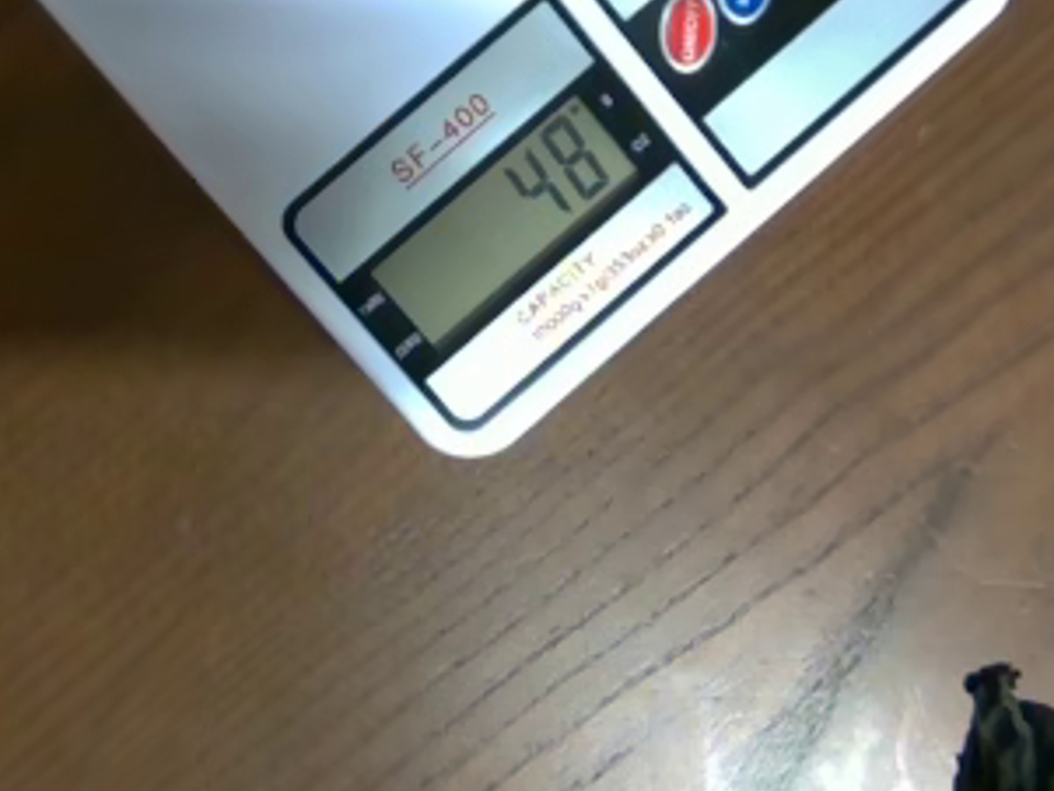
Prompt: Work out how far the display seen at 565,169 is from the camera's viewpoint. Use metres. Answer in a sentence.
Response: Relative to the camera, the display seen at 565,169 sits at a depth of 0.22 metres.

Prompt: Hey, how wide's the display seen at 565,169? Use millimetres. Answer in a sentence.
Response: The breadth of the display seen at 565,169 is about 19 millimetres.

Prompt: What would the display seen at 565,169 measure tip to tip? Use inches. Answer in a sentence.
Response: At full length, the display seen at 565,169 measures close to 2 inches.

